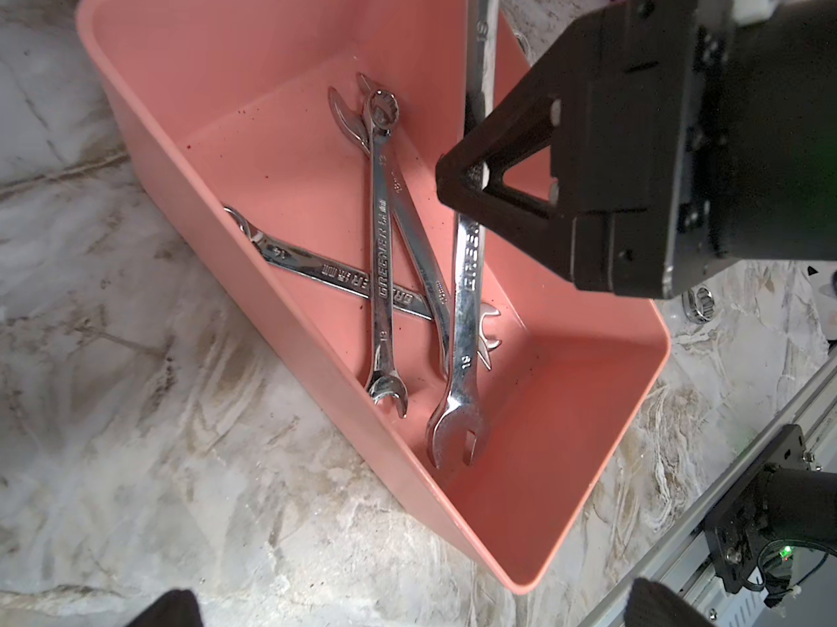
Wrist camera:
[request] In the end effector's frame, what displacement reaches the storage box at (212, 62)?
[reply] The fingertips will meet the storage box at (212, 62) after a gripper-frame move of 78 mm left, 105 mm up and 137 mm forward.
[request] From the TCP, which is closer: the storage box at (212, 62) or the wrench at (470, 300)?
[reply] Comparing the storage box at (212, 62) with the wrench at (470, 300), the fingertips are nearer to the wrench.
